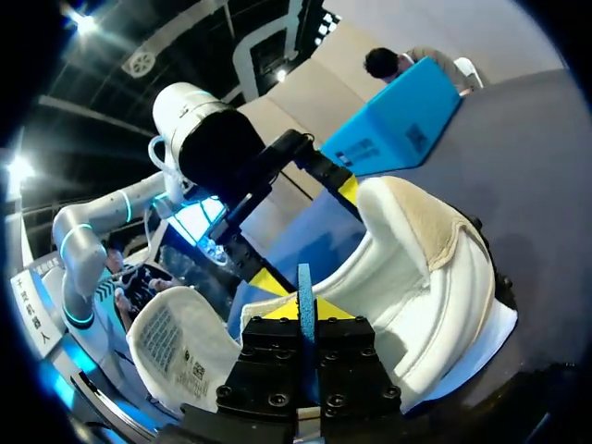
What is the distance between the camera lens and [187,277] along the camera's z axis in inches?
82.17

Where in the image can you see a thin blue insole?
[305, 277]

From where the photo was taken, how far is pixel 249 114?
69.98 inches

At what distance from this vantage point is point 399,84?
0.265 metres

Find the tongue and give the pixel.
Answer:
[181, 341]

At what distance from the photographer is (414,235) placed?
73 mm

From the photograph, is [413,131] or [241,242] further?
[413,131]

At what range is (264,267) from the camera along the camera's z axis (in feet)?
0.495

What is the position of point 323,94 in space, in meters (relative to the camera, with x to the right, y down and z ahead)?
(0.170, -1.616, 1.975)

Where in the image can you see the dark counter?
(536, 175)

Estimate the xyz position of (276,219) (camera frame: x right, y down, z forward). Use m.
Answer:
(-0.330, -0.078, 1.921)

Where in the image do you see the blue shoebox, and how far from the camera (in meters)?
(399, 121), 0.277 meters

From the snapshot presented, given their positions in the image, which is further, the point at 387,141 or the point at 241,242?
the point at 387,141

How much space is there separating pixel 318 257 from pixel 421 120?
0.345 m

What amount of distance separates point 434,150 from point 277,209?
1.691 metres

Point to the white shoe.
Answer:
(436,277)

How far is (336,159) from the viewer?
1.868 ft

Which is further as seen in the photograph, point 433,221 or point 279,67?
point 279,67

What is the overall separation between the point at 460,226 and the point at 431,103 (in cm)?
38.4

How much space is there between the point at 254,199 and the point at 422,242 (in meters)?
0.151

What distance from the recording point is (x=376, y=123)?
29.2 cm

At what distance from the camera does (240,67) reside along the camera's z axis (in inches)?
135.86
